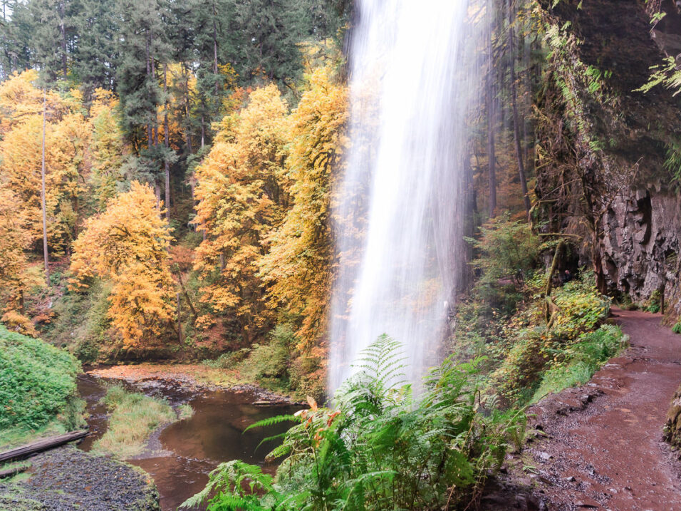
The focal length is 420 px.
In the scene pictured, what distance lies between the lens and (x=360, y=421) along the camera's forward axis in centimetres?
279

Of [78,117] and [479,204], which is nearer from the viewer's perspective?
[479,204]

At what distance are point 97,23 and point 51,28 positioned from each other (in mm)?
3927

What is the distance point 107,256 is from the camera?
19.3 metres

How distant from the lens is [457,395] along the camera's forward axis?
287cm

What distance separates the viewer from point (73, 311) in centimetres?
2429

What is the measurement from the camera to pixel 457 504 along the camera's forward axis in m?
2.55

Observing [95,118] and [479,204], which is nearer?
[479,204]

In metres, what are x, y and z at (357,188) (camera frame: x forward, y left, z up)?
(12.73, -0.51, 2.05)

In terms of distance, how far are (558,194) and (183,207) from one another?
78.0 feet

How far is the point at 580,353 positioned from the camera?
22.5 feet

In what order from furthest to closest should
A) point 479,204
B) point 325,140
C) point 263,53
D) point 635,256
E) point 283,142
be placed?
point 263,53 → point 283,142 → point 479,204 → point 325,140 → point 635,256

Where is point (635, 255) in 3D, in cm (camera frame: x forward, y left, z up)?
(1033, -722, 0)

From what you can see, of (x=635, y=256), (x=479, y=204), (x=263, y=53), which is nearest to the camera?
(x=635, y=256)

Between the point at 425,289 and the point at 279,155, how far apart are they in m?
9.95

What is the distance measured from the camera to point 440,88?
12139 millimetres

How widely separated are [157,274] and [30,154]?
15.1m

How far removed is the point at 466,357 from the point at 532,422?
21.8 feet

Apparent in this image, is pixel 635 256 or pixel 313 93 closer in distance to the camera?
pixel 635 256

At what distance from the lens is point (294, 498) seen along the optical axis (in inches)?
85.5

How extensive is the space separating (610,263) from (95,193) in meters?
29.7

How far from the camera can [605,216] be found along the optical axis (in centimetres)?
1133

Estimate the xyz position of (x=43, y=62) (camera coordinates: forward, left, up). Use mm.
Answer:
(34438, 25062, 16263)
